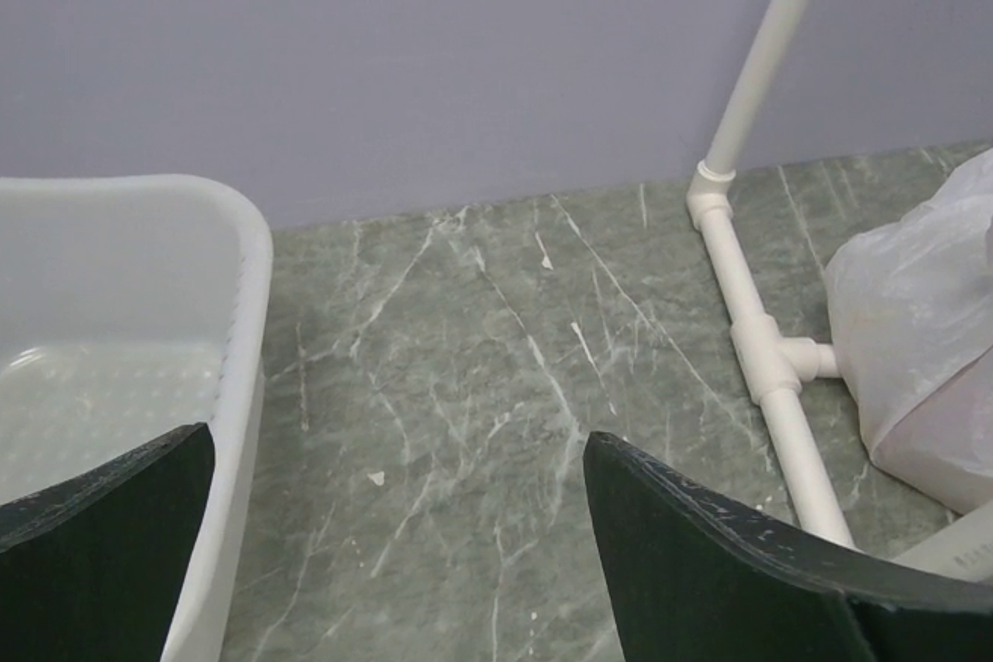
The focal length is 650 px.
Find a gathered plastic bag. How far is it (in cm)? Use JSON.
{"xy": [946, 280], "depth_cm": 40.2}
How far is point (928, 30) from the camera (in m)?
0.57
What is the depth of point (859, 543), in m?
0.42
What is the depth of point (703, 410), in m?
0.48
